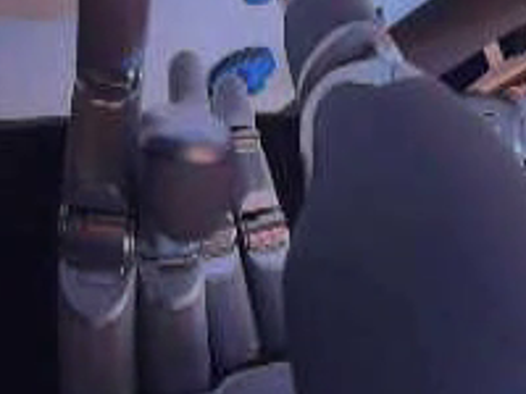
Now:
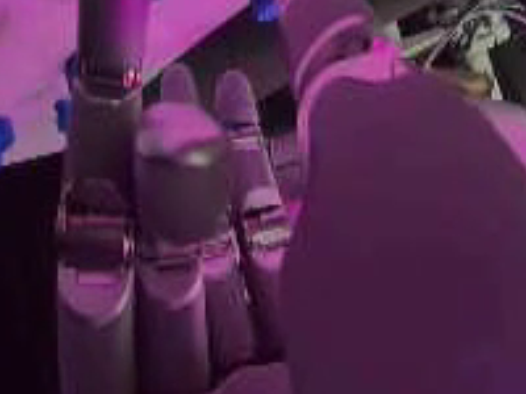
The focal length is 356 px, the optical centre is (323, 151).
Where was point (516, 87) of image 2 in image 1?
out of view
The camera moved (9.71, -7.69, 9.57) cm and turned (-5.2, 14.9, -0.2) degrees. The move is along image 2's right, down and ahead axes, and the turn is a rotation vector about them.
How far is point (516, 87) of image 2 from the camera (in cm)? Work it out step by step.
Same point in image 1: out of view, so can't triangulate
Estimated depth ≈ 120.1 cm
